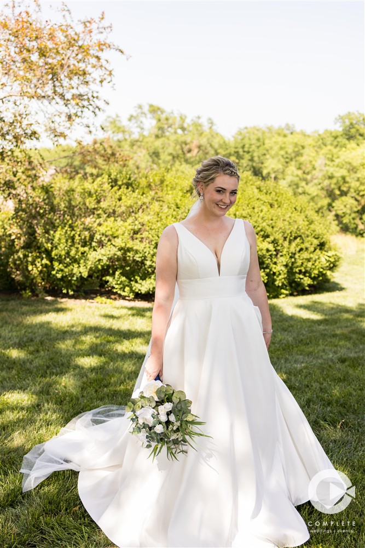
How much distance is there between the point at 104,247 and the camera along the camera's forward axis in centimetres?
938

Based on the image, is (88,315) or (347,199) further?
(347,199)

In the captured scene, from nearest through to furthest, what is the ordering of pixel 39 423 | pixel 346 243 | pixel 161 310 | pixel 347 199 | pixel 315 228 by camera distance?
1. pixel 161 310
2. pixel 39 423
3. pixel 315 228
4. pixel 346 243
5. pixel 347 199

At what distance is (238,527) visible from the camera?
270cm

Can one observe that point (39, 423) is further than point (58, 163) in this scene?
No

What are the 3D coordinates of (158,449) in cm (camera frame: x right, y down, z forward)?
(-16, 114, 289)

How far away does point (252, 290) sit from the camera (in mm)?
3373

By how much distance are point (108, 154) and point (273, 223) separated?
4.22 m

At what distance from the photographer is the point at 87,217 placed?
9711 mm

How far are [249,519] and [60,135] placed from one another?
7.64 metres

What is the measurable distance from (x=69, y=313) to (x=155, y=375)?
5759 mm

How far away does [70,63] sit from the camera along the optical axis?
8227mm

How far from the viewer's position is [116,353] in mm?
6113

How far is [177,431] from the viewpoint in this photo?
2.54 metres

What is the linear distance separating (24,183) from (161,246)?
283 inches

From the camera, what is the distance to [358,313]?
29.2ft

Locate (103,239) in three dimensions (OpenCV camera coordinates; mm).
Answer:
(-1669, -719, 9352)

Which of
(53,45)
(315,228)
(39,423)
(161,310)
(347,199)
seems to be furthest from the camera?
(347,199)

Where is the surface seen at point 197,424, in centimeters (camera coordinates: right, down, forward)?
(9, 88, 261)

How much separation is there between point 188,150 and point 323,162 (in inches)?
399

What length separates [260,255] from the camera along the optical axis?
9945mm

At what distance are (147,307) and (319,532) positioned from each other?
22.0 feet
